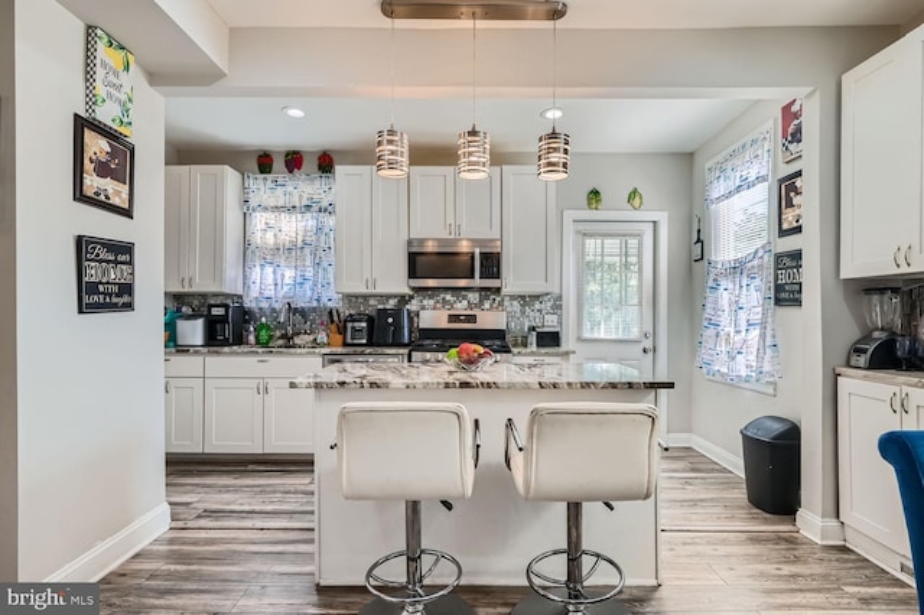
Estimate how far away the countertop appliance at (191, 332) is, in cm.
428.1
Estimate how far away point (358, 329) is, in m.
4.457
